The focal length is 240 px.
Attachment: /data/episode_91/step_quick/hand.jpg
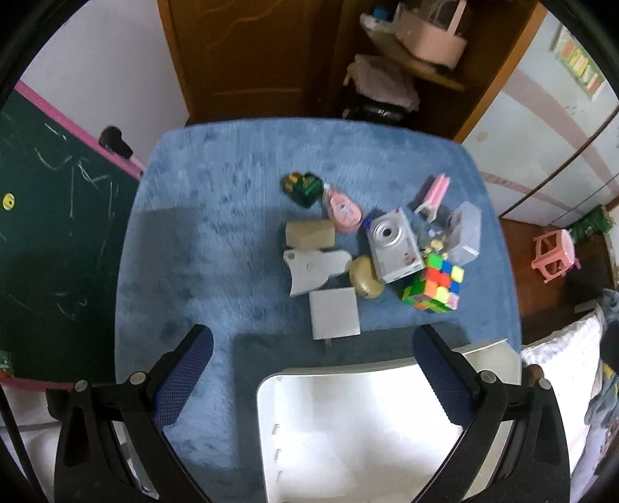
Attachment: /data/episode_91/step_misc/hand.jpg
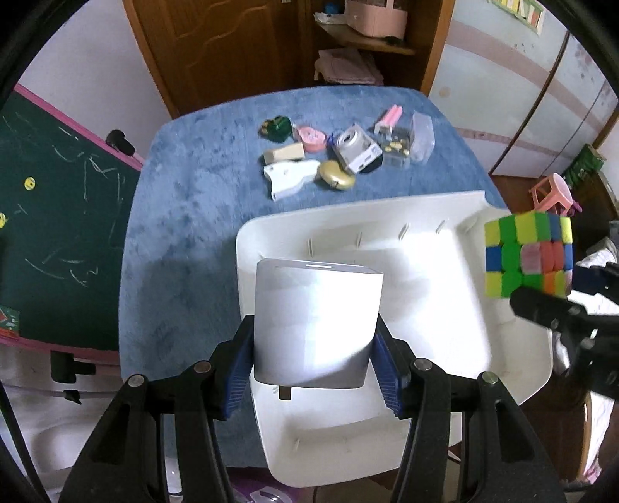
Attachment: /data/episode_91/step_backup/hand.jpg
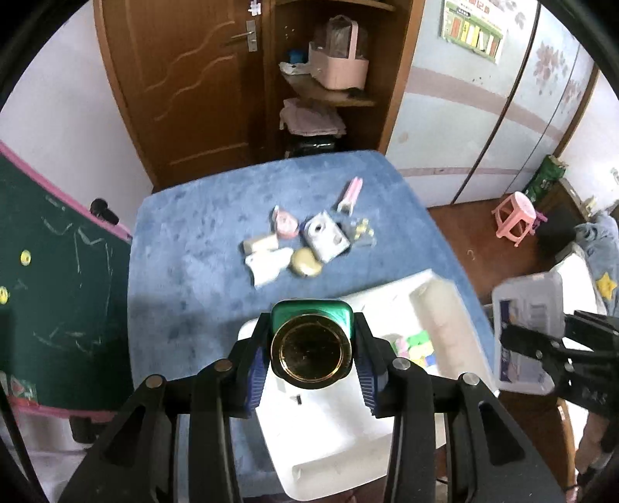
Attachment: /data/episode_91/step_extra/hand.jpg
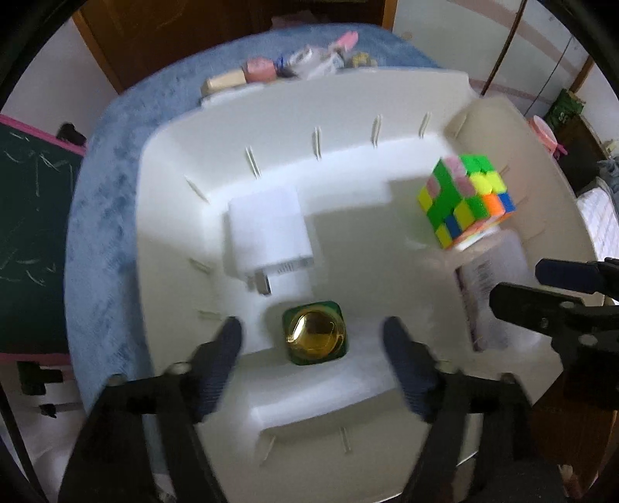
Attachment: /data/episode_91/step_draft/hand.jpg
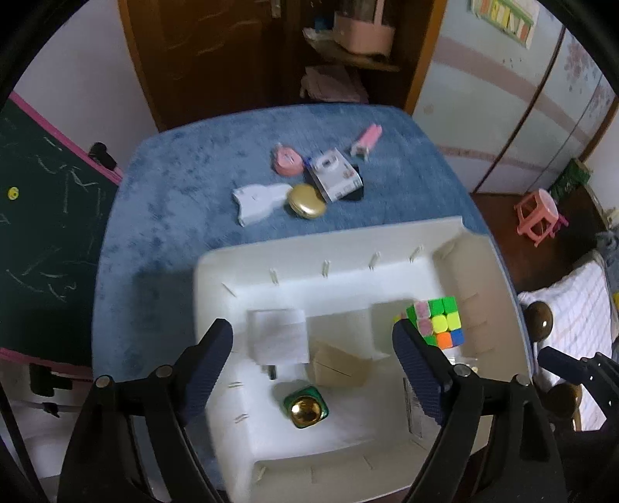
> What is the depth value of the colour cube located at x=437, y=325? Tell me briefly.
Roughly 8.0 inches from the viewpoint.
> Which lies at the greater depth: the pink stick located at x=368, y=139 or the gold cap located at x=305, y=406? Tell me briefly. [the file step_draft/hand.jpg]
Farther: the pink stick
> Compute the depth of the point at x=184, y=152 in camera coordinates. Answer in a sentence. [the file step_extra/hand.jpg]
The point at x=184, y=152 sits about 5.7 inches away.
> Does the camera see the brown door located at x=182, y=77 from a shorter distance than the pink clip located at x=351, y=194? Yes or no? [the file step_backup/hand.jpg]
no
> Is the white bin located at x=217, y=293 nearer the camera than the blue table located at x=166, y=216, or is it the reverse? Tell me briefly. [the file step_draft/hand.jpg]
the white bin
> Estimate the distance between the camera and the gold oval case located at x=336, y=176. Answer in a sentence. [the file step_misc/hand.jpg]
The camera is 11.8 inches from the gold oval case located at x=336, y=176.
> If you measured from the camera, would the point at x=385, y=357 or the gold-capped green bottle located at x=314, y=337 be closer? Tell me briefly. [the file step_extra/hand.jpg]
Closer: the gold-capped green bottle located at x=314, y=337
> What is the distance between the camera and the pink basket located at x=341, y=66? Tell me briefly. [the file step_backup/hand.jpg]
Estimated at 25.6 inches.
